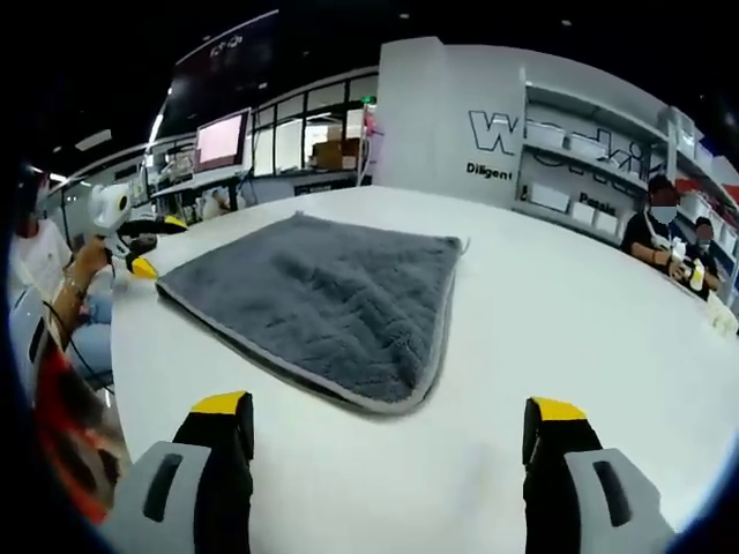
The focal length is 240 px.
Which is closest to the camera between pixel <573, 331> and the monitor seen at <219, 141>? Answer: pixel <573, 331>
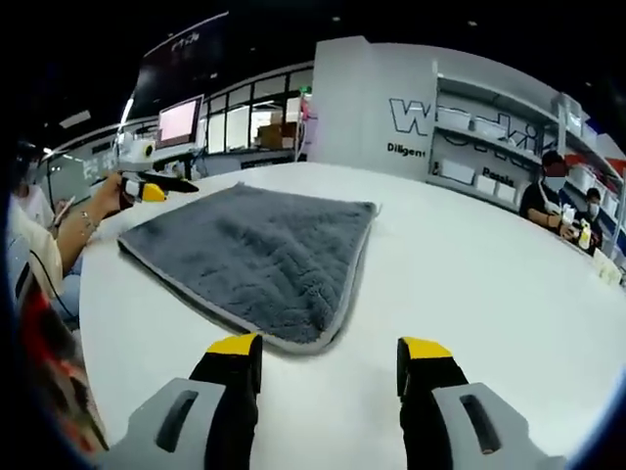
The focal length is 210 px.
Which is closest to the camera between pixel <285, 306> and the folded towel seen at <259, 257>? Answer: pixel <285, 306>
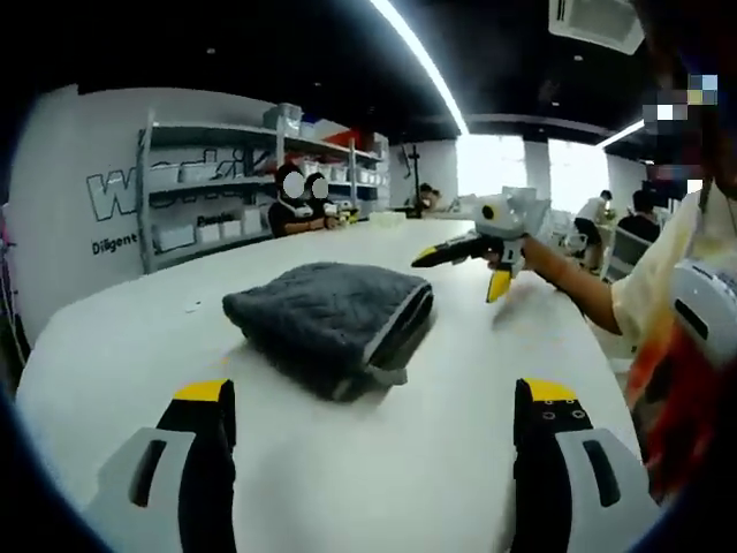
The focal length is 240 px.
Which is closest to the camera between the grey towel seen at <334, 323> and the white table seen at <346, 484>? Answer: the white table
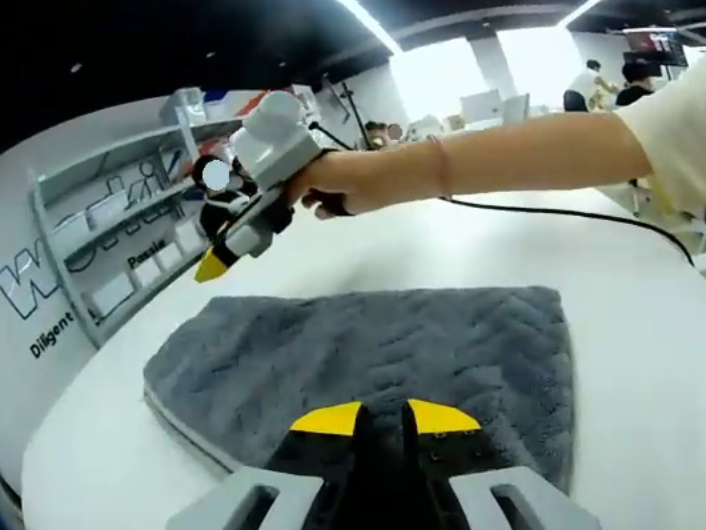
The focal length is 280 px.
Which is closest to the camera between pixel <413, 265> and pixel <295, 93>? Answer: pixel <413, 265>
